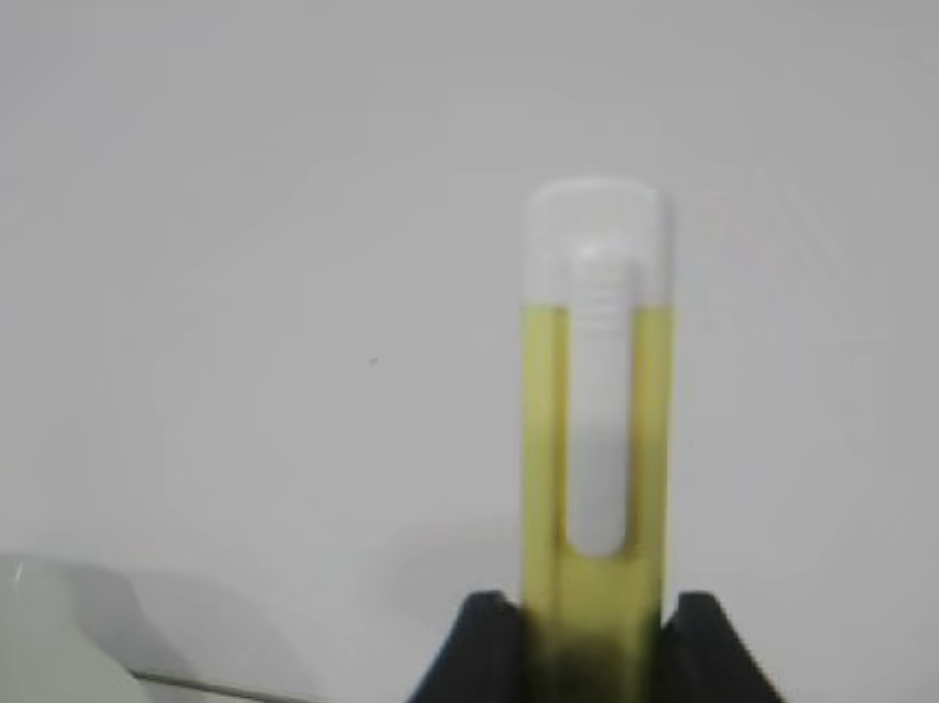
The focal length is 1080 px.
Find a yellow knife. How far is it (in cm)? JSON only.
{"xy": [591, 573], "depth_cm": 10.6}
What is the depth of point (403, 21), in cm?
74.0
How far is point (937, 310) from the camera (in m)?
0.497
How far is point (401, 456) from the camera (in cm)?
46.1
